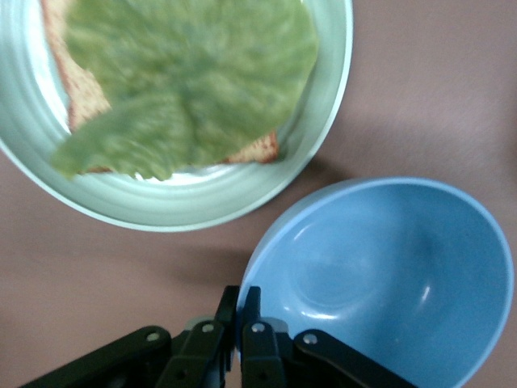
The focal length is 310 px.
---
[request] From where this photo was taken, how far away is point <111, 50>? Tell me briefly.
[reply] Somewhere near 15.0 cm.
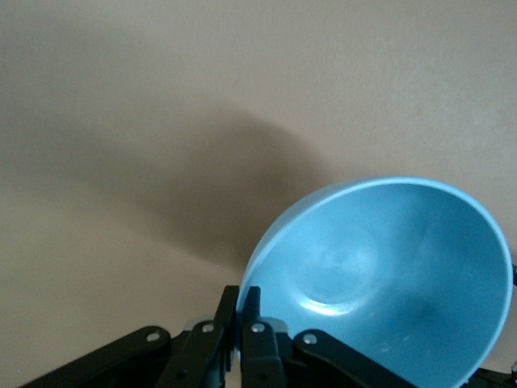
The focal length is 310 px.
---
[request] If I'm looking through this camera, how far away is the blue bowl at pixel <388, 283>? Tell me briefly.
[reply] It's about 18.9 cm away.
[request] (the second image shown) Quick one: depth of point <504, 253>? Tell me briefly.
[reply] About 14.4 cm.
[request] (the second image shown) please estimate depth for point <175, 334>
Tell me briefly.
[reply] Roughly 32.7 cm.
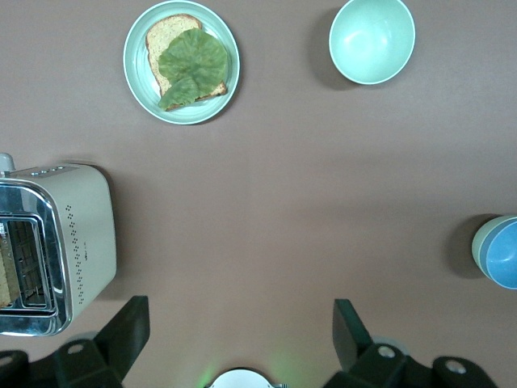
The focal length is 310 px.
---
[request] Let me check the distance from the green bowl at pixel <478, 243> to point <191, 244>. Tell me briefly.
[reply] Somewhere around 55.4 cm.
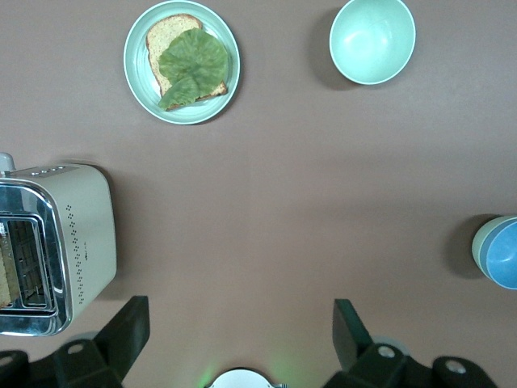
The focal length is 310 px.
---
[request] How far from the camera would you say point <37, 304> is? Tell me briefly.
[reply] I'd estimate 48.1 cm.
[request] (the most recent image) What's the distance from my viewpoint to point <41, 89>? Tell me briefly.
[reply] 56.6 cm, roughly.
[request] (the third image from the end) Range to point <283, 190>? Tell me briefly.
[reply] About 27.2 cm.
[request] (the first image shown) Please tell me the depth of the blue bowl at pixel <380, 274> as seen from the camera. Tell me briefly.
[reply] Around 18.8 cm.
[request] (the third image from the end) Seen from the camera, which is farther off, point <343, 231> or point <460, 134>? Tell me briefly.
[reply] Point <460, 134> is the farther one.
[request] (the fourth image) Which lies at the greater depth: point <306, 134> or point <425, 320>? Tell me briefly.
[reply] The more distant is point <425, 320>.
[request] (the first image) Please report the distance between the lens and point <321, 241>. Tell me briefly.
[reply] 18.1 cm, roughly.
